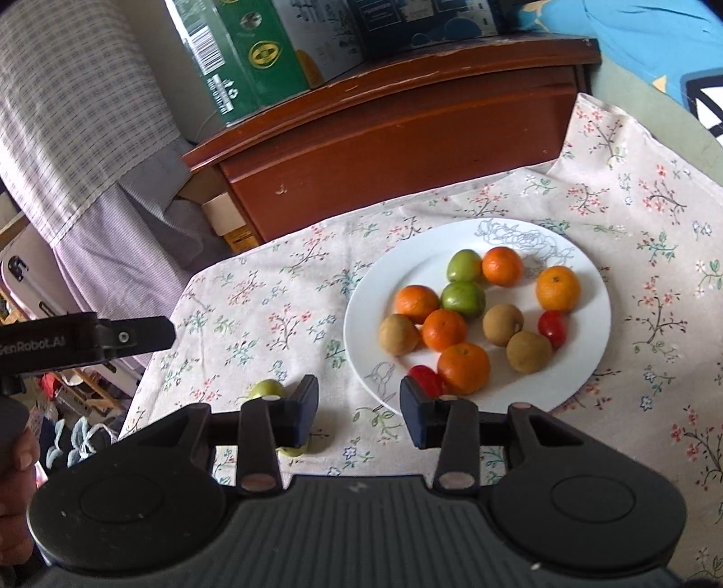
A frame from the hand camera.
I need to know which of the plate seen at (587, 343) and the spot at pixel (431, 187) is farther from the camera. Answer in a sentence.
As for the plate seen at (587, 343) and the spot at pixel (431, 187), the farther away is the spot at pixel (431, 187).

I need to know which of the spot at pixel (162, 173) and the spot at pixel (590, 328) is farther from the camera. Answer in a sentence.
As for the spot at pixel (162, 173) and the spot at pixel (590, 328), the farther away is the spot at pixel (162, 173).

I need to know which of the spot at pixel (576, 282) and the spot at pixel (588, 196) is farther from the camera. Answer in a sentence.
As for the spot at pixel (576, 282) and the spot at pixel (588, 196), the farther away is the spot at pixel (588, 196).

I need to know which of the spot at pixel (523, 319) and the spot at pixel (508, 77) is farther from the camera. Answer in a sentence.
As for the spot at pixel (523, 319) and the spot at pixel (508, 77), the farther away is the spot at pixel (508, 77).

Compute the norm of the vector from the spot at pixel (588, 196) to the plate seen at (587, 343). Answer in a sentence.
Measured in 3D, the distance from the spot at pixel (588, 196) to the plate seen at (587, 343) is 19.7 cm.

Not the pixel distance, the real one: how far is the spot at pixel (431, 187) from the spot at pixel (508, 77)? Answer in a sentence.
Taking depth into account, the spot at pixel (431, 187) and the spot at pixel (508, 77) are 16.0 cm apart.

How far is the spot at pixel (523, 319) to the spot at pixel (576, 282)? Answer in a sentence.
The estimated distance from the spot at pixel (576, 282) to the spot at pixel (523, 319) is 4.7 cm.

